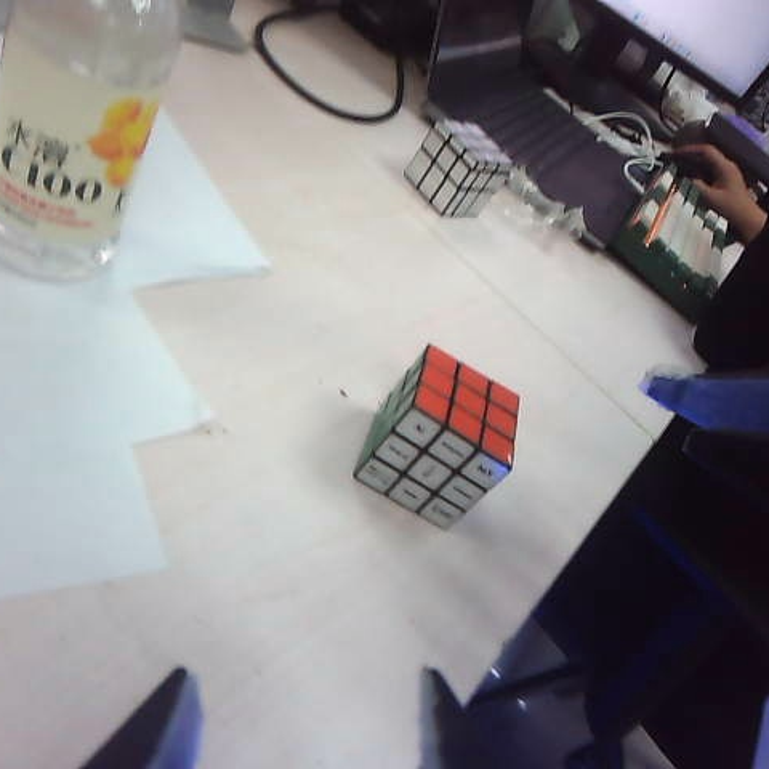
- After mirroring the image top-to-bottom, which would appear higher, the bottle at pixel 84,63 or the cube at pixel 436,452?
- the cube
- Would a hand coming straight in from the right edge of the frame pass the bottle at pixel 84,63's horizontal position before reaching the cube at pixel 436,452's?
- no
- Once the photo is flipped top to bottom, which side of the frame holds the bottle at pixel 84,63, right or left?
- left
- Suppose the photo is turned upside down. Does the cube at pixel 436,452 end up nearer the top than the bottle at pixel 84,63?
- yes
